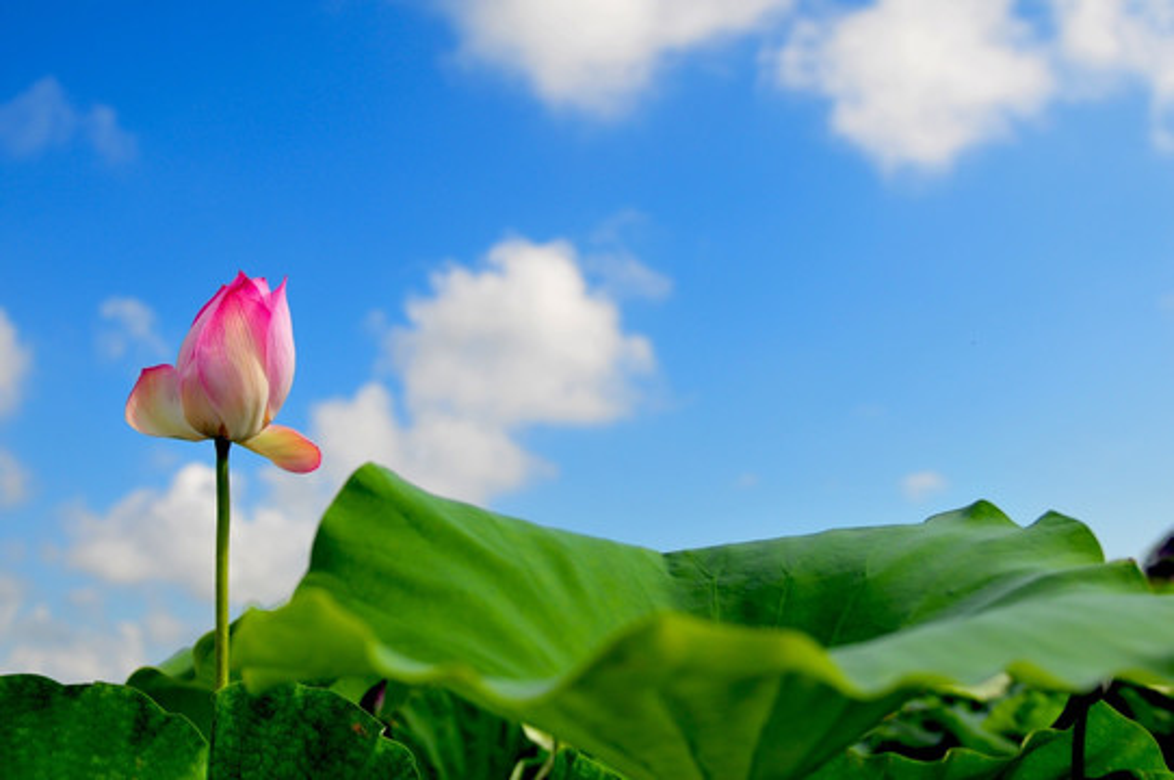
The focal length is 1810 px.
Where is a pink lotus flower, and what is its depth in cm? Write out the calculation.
Pixel: (228, 378)
Edge pixels: (198, 440), (282, 282)
Size in the image = √((282 − 198)² + (440 − 282)²) = 179 px
Physical size ≈ 11.6 cm
Depth = focal length × physical size ÷ size in the image = 1810 × 11.6 ÷ 179 = 117.3 cm
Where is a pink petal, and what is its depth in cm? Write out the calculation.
Pixel: (228, 365)
Edge pixels: (219, 434), (237, 278)
Size in the image = √((237 − 219)² + (434 − 278)²) = 157 px
Physical size ≈ 10.1 cm
Depth = focal length × physical size ÷ size in the image = 1810 × 10.1 ÷ 157 = 116.4 cm
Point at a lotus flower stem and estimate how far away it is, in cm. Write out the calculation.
Pixel: (222, 560)
Edge pixels: (222, 438), (222, 687)
Size in the image = 687 − 438 = 249 px
Physical size ≈ 15.3 cm
Depth = focal length × physical size ÷ size in the image = 1810 × 15.3 ÷ 249 = 111.2 cm
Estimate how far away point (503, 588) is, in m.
1.083
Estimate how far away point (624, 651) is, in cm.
74.9
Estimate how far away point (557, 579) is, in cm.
113.2
